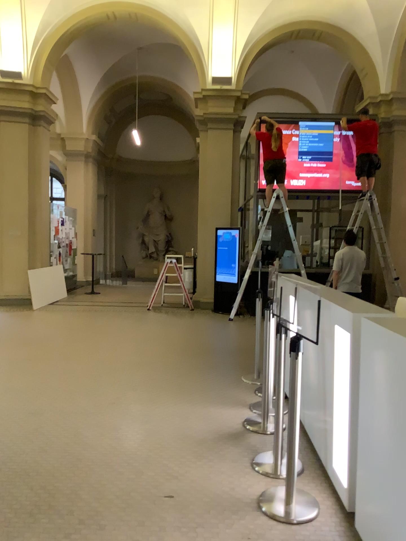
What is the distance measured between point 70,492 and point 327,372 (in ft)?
5.66

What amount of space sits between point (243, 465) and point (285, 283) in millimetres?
1262

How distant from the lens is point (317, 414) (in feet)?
10.0

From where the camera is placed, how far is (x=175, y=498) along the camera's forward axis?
2.61 m

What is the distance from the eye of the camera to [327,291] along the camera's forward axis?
2816 millimetres

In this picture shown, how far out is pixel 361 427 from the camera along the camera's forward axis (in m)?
2.17

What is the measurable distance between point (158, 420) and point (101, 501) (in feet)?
3.77

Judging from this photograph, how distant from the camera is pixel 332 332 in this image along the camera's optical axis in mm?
2730

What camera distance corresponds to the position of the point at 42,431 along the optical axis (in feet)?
11.4

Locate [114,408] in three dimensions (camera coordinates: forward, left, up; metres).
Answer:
(3.95, 0.79, -1.23)

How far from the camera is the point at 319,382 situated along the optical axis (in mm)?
3027

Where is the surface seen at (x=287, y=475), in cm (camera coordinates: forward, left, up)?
(247, -46, -114)

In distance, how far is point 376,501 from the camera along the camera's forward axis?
2.00 metres

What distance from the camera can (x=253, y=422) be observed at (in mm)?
3541

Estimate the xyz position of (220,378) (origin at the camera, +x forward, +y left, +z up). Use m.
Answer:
(4.86, -0.17, -1.19)
